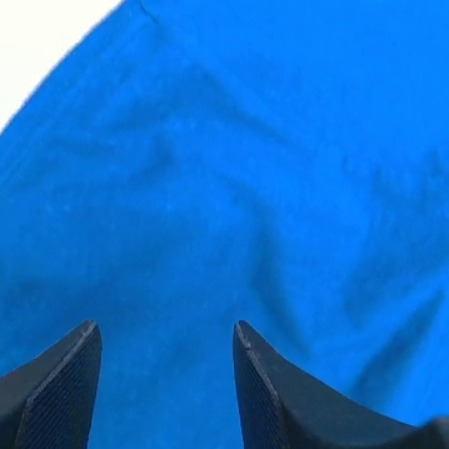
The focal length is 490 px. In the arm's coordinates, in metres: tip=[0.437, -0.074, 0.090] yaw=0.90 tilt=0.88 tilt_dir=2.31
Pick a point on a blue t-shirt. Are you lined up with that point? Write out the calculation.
Blue t-shirt: at (302, 151)
Spot straight below the gripper: (141, 313)
Gap right in the image ~ 0.074 m
Gap up in the image ~ 0.073 m
Image right, in the arm's axes = (cos(yaw), sin(yaw)) = (cos(0.90), sin(0.90)) = (0.622, 0.783)
Image up, in the arm's axes = (-sin(yaw), cos(yaw)) = (-0.783, 0.622)
Move = gap right * image right + gap up * image up = 0.074 * (0.622, 0.783) + 0.073 * (-0.783, 0.622) = (-0.011, 0.103) m
New position = tip + move = (0.437, -0.074) + (-0.011, 0.103) = (0.426, 0.029) m
Distance to move = sqrt((-0.011)**2 + 0.103**2) = 0.104 m
Lined up (within 0.02 m)? 0.104 >= 0.02, so no
